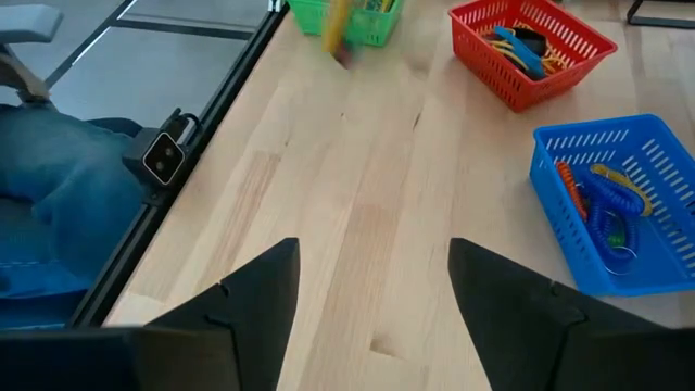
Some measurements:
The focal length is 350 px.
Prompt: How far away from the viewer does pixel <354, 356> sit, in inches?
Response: Its depth is about 11.1 inches.

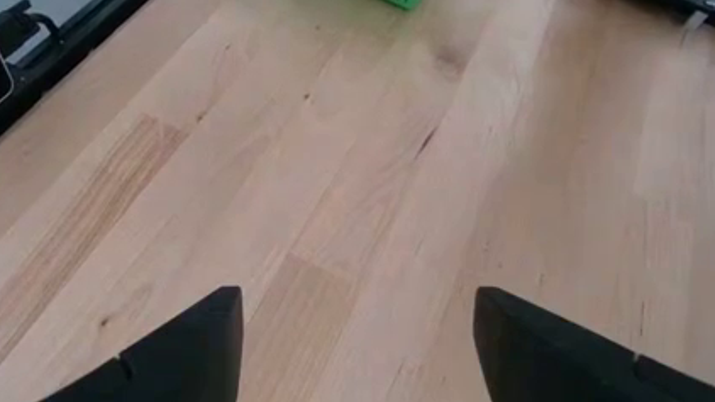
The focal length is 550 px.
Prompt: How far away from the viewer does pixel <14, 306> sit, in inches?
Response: Its depth is about 10.4 inches.

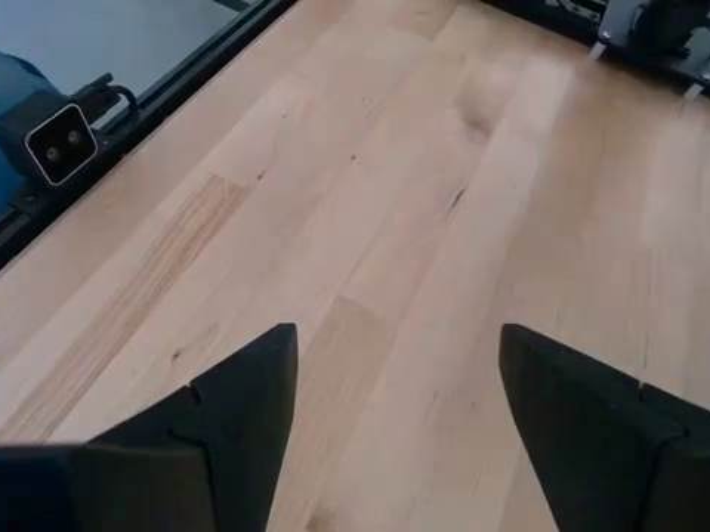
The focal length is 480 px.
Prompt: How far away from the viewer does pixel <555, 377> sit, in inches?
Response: Its depth is about 3.2 inches.

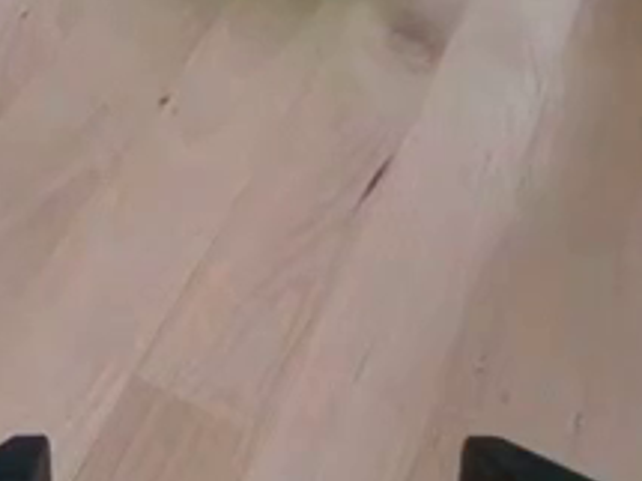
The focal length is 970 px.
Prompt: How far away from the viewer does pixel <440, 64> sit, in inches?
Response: Its depth is about 17.2 inches.

